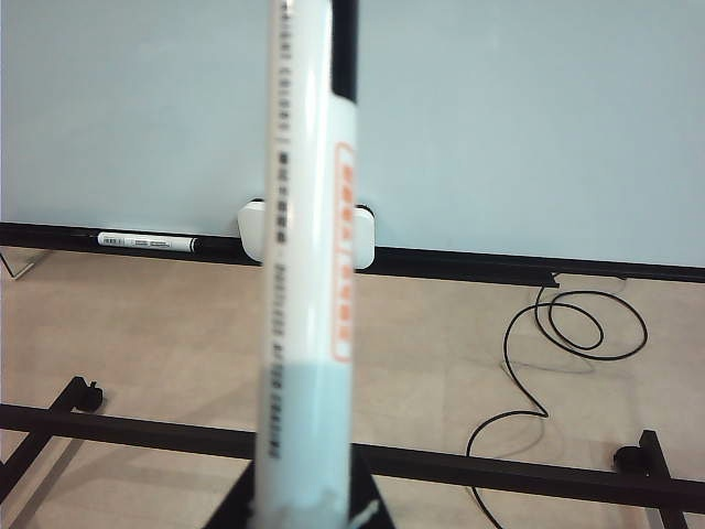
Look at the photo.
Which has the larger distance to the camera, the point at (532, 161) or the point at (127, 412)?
the point at (127, 412)
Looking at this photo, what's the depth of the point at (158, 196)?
499 mm
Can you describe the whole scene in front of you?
A white marker with black and orange printing stands upright and blurry, very close to the camera. Behind it is a whiteboard with a black tray that holds another marker and a white object, mostly hidden by the near marker. Below are a pale tan floor, a dark stand frame and a looped black cable.
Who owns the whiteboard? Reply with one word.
Unknown
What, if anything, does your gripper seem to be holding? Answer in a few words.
Apparently a white marker pen
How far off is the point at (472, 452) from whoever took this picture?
1034 mm
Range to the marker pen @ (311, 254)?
76 mm
